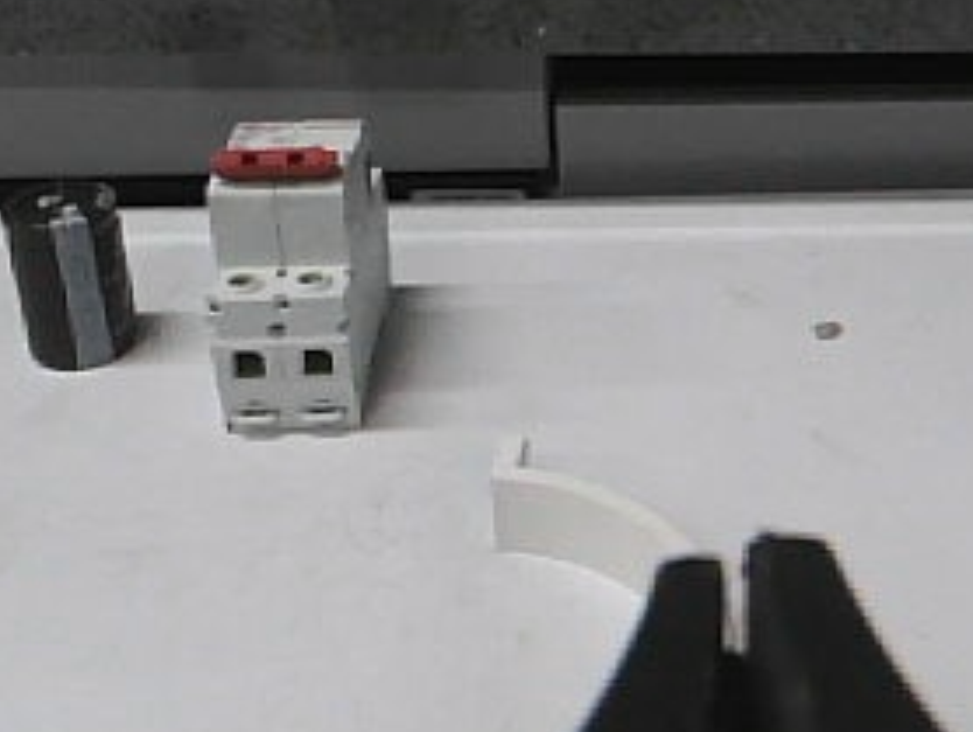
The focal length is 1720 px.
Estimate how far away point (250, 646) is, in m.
0.385
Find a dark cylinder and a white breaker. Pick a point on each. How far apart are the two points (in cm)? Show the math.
Dark cylinder: pixel (61, 225), depth ≈ 46.6 cm
White breaker: pixel (295, 197), depth ≈ 43.7 cm
Gap in the image plane ≈ 7.0 cm
Depth gap = 46.6 - 43.7 = 2.9 cm
Total distance = √(gap in the image plane² + depth gap²) = √(7.0² + 2.9²) = 7.6 cm
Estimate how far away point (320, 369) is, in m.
0.444
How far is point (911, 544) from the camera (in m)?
0.416
